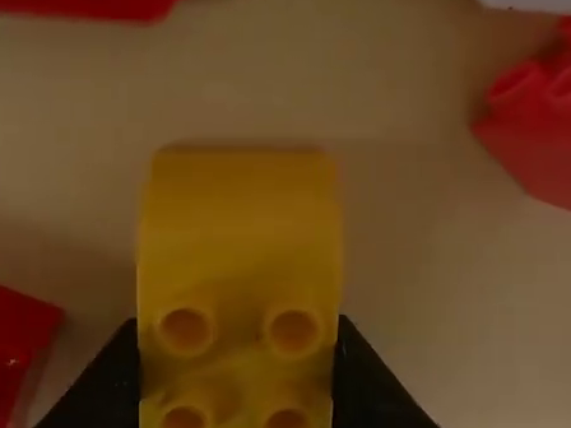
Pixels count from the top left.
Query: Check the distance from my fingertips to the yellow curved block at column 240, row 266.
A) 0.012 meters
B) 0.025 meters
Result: B)
